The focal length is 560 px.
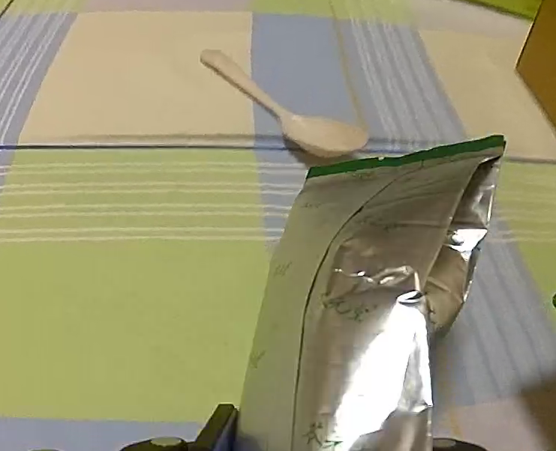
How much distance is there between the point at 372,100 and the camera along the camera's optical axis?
0.359 meters

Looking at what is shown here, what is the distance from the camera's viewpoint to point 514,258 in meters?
0.279

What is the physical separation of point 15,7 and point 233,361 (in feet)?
1.191

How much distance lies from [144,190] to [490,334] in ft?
0.615

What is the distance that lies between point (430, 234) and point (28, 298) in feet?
0.605

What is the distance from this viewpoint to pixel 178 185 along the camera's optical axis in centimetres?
28.5

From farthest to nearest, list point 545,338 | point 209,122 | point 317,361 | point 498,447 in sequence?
point 209,122 → point 545,338 → point 498,447 → point 317,361

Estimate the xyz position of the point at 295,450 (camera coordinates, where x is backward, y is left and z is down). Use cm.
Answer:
(-9.7, -0.3, 4.2)

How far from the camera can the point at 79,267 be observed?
24.5 cm

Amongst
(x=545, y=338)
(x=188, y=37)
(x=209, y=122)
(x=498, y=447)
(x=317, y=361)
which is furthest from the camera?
(x=188, y=37)

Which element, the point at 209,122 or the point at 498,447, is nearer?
the point at 498,447

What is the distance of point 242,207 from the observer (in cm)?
28.0

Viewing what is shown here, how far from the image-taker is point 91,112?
318mm

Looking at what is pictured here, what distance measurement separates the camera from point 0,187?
0.892 ft

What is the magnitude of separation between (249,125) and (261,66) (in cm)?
6.8

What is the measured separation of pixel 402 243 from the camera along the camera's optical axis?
4.89 inches

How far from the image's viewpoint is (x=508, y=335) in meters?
0.246

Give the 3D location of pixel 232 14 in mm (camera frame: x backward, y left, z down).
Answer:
(-416, 37, -168)

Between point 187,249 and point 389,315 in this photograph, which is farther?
point 187,249

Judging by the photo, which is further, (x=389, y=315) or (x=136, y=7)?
(x=136, y=7)

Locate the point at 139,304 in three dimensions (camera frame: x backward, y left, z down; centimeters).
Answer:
(-23.6, 6.1, 3.4)

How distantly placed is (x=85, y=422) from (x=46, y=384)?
0.024 metres

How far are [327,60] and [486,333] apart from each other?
0.230m
